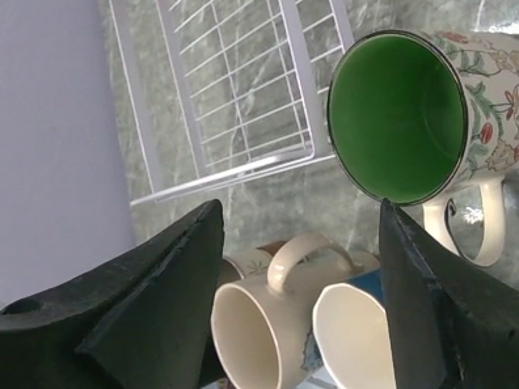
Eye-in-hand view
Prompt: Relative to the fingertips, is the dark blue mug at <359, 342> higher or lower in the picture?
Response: In the picture, the dark blue mug at <359, 342> appears lower than the fingertips.

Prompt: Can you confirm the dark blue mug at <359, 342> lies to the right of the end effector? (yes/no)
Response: Yes.

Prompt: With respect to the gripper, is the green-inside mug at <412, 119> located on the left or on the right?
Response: From what I can see, right.

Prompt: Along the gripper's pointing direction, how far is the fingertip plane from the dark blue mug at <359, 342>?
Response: About 0.043 m, forward only.

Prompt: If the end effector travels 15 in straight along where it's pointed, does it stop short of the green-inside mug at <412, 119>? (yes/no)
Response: No.

